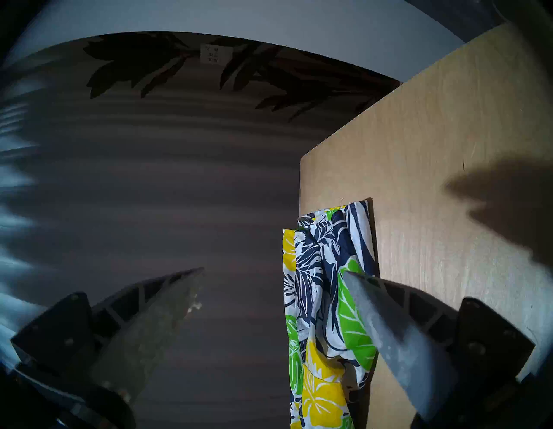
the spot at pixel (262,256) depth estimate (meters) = 1.01
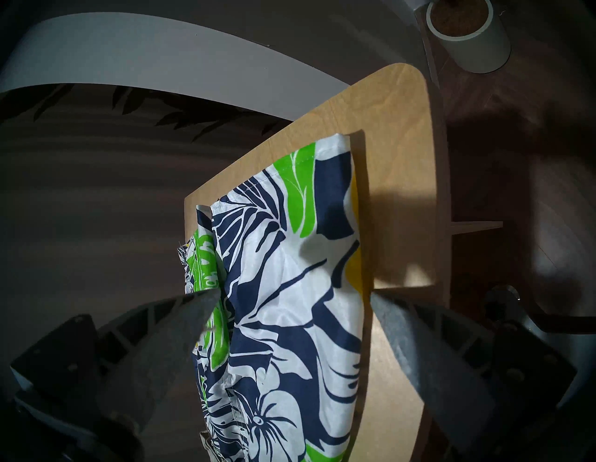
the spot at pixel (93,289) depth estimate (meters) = 0.80
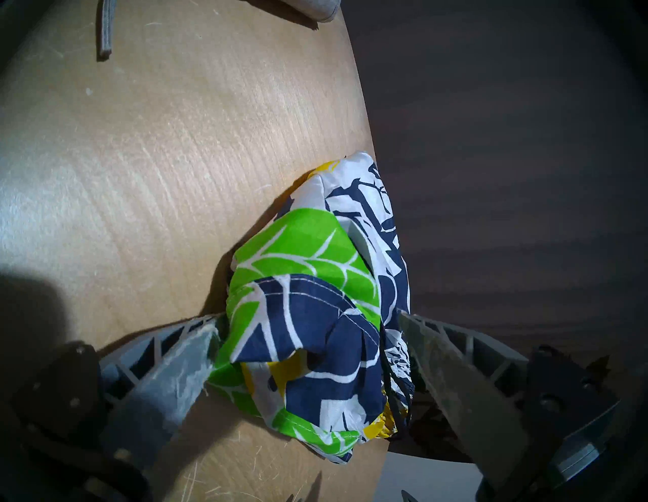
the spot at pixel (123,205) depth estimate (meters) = 0.09
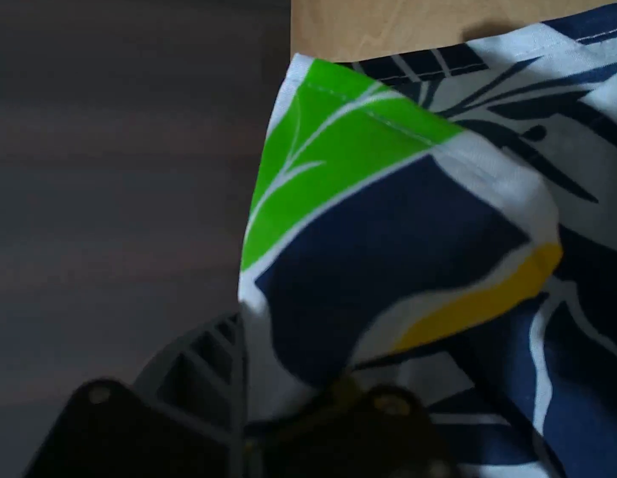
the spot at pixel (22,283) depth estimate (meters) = 0.62
